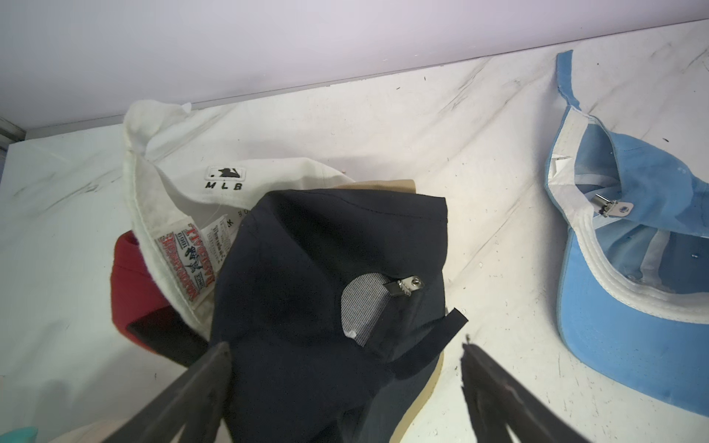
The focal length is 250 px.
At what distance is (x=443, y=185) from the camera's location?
1.035 ft

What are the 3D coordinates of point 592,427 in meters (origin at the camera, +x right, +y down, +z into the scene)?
(0.237, 0.190, 0.241)

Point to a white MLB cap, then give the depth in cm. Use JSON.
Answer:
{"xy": [230, 181], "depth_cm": 20.2}

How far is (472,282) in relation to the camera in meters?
0.28

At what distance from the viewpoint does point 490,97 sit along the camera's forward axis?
1.165 feet

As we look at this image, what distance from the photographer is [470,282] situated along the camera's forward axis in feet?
0.92

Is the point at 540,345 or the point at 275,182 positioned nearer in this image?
the point at 275,182

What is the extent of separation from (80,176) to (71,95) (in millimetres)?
104

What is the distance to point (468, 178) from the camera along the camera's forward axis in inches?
12.54

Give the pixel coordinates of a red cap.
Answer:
(130, 284)

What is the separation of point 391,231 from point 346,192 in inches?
1.86

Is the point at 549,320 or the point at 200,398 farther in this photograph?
the point at 549,320

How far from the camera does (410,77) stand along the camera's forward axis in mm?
365

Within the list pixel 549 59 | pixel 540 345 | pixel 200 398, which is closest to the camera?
pixel 200 398

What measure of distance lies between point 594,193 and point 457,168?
0.16 m

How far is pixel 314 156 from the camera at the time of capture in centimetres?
32.8

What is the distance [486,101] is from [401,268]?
28.6 centimetres

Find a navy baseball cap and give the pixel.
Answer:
[318,268]

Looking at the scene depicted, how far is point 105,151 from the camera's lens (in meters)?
0.33

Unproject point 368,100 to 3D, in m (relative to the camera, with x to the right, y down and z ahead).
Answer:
(0.028, -0.158, 0.353)
